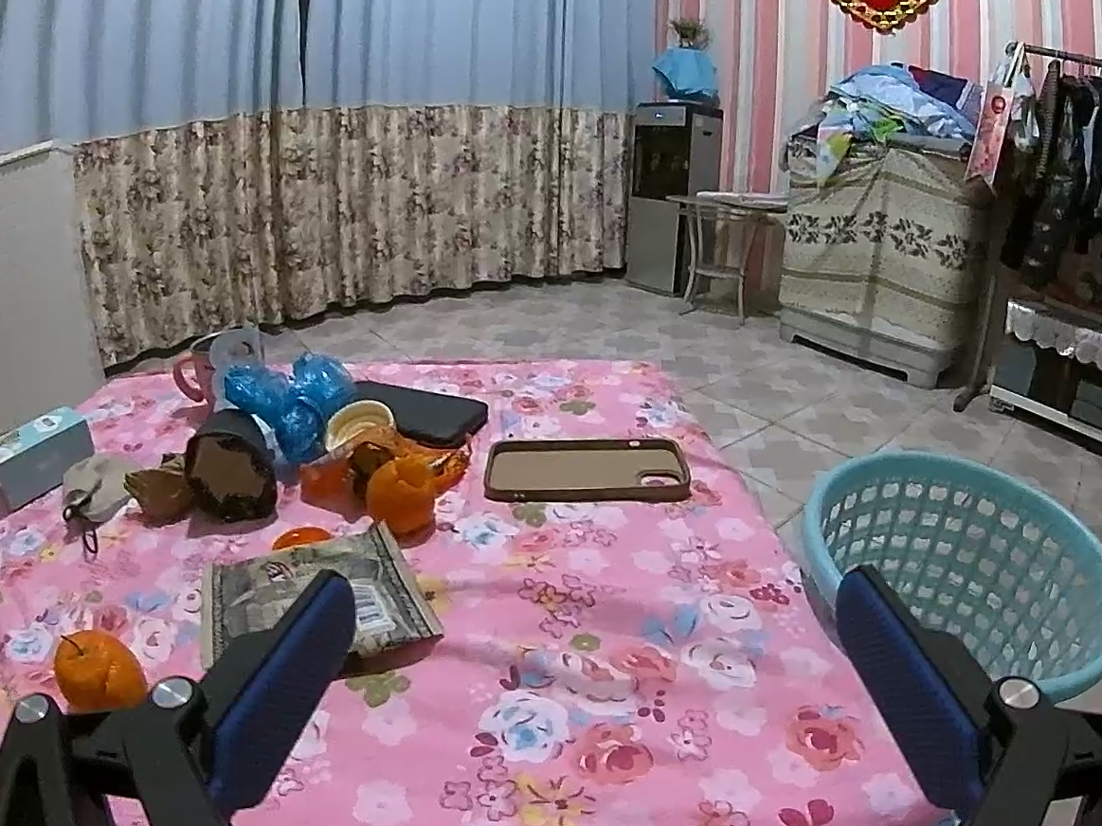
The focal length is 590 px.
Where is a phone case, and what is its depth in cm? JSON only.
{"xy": [588, 470], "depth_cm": 44.4}
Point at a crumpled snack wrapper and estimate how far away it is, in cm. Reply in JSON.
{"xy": [262, 589], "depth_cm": 26.8}
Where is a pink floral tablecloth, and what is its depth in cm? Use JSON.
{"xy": [591, 726], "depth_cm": 23.4}
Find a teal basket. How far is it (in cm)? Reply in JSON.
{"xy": [966, 555], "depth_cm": 41.3}
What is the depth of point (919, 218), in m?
1.793
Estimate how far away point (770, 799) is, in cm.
19.4
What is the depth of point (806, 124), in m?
2.107
